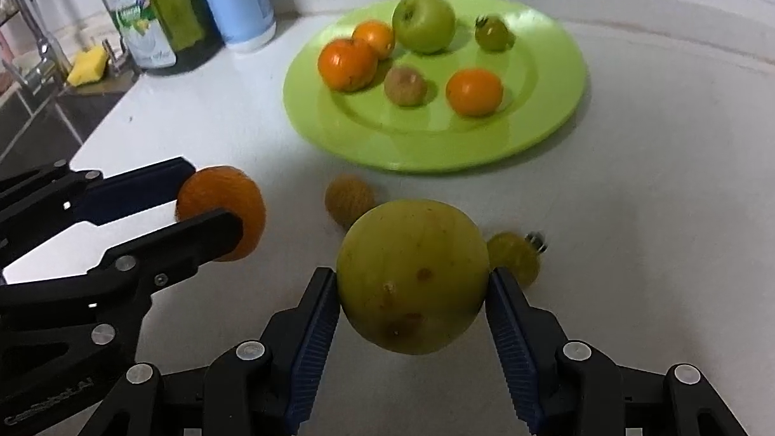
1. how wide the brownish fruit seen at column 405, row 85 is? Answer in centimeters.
3.0 centimeters
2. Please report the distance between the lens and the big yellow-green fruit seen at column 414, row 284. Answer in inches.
3.9 inches
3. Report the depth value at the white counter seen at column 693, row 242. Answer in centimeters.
17.4 centimeters
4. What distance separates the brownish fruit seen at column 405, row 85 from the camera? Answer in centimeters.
24.7 centimeters
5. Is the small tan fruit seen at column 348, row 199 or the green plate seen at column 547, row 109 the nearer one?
the small tan fruit
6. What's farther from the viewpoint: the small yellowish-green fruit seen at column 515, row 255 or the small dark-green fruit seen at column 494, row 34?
the small dark-green fruit
